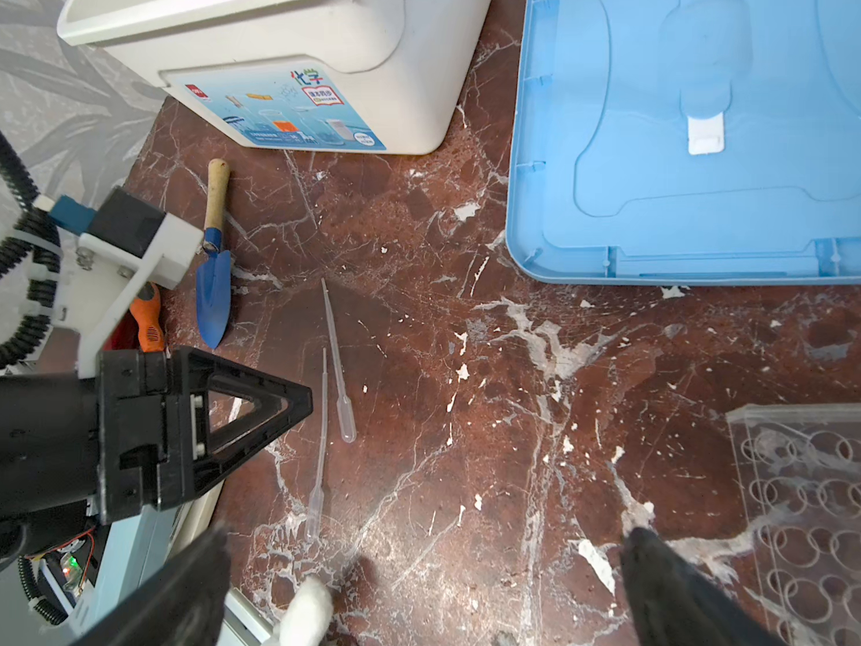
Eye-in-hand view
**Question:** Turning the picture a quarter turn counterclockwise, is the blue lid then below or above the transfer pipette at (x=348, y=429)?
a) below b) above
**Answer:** b

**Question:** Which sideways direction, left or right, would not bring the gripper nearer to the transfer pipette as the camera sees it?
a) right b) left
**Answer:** a

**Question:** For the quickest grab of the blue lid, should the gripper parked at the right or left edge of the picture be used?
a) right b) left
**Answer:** a

